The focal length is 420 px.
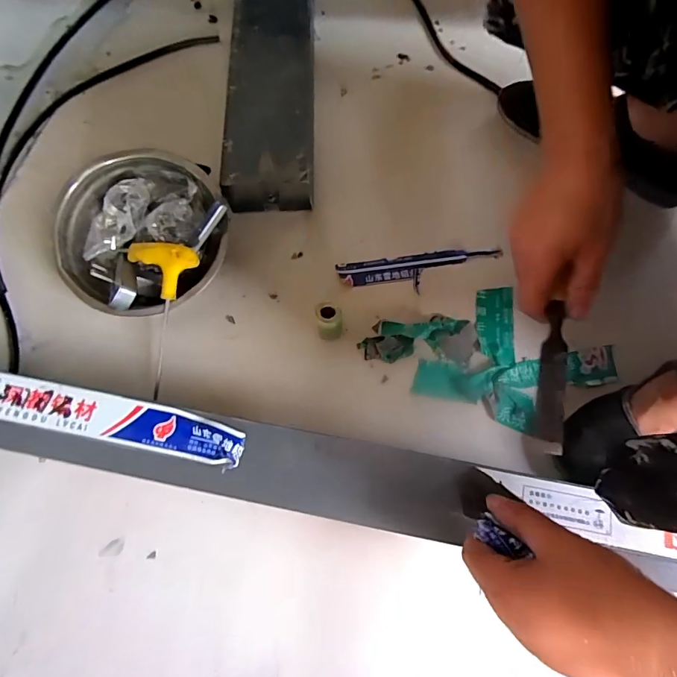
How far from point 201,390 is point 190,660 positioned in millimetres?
249

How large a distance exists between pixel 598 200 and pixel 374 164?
0.341 metres

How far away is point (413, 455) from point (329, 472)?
2.82 inches

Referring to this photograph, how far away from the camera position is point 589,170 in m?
0.294

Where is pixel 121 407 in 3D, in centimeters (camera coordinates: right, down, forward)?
(-19.1, 6.1, 37.3)

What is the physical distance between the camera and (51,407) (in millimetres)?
374

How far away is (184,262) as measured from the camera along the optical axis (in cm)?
42.6

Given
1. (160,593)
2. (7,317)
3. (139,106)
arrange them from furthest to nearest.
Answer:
(139,106)
(7,317)
(160,593)

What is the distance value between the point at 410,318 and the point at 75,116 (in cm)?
53.6

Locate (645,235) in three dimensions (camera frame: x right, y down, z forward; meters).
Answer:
(0.377, -0.126, 0.519)

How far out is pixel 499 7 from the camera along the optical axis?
1.325 feet

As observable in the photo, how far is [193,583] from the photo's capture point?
1.336 ft

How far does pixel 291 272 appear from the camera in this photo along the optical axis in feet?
1.643

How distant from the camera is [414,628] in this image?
400mm

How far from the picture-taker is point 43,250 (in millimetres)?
521

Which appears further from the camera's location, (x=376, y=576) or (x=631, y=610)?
(x=376, y=576)

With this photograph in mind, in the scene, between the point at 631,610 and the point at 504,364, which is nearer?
the point at 631,610

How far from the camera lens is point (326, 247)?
0.514 metres

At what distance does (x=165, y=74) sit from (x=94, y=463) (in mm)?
550

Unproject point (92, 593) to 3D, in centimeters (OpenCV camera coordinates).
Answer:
(-23.1, 24.0, 39.7)

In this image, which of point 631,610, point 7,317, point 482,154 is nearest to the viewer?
point 631,610

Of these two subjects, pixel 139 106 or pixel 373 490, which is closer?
pixel 373 490

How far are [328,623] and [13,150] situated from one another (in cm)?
70.1
